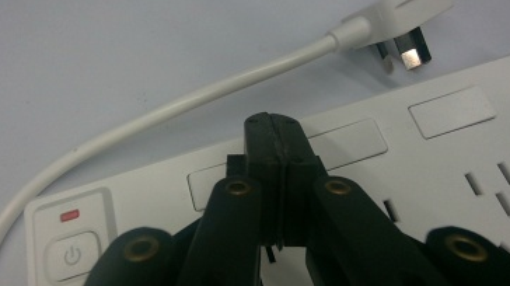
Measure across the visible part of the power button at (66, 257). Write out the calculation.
Real span: about 1.8 cm
Endpoints: (46, 264), (98, 248)
Apparent span = sqrt((98 - 46)^2 + (264 - 248)^2) = 54 px
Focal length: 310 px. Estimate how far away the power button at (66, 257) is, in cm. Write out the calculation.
Distance = focal length * real span / apparent span = 310 * 1.8 / 54 = 10.3 cm
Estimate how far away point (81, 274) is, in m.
0.101
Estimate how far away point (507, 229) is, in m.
0.101
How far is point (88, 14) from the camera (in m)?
0.176
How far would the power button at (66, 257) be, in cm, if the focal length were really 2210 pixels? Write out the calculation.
Distance = focal length * real span / apparent span = 2210 * 1.8 / 54 = 73.7 cm
